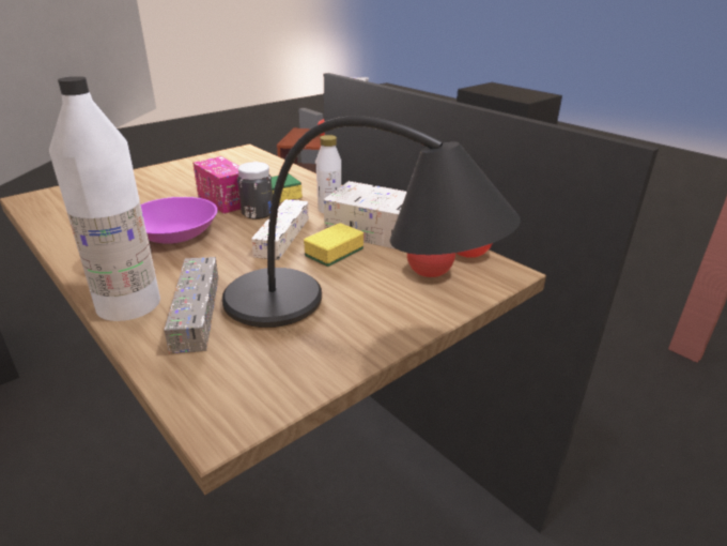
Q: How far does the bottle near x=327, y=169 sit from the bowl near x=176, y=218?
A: 30.0 cm.
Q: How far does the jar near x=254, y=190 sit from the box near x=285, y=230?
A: 13.8 cm.
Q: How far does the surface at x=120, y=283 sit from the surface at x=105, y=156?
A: 17.0 cm.
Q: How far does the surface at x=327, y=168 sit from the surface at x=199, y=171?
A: 27.1 cm.
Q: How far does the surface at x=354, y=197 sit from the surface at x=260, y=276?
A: 24.6 cm.
